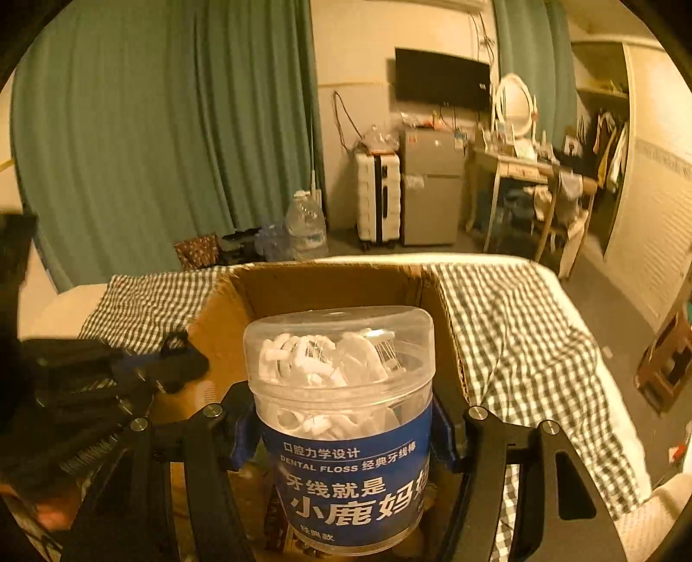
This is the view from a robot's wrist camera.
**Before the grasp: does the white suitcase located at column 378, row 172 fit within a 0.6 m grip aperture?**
yes

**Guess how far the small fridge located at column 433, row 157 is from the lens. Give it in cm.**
The small fridge located at column 433, row 157 has a depth from the camera of 143.1 cm.

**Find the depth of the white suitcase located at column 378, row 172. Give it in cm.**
In camera coordinates, the white suitcase located at column 378, row 172 has a depth of 147.7 cm.

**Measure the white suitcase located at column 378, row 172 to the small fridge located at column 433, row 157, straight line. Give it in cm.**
From the white suitcase located at column 378, row 172 to the small fridge located at column 433, row 157 it is 36.4 cm.

